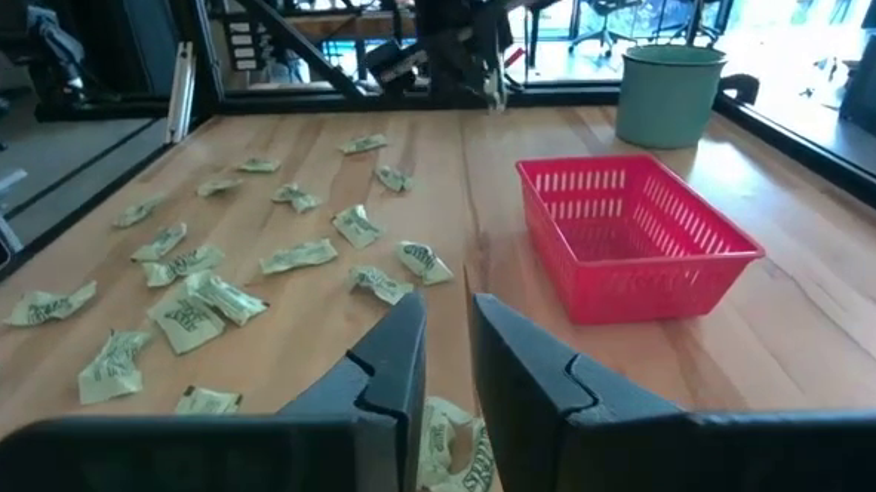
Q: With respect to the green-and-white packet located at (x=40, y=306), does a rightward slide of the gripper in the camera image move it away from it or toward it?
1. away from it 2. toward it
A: 1
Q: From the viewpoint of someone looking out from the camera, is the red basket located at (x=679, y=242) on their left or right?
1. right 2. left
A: 1
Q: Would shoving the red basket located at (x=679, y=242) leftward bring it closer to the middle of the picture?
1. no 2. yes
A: 2
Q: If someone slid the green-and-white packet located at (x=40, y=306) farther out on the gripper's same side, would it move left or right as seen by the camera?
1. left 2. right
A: 1
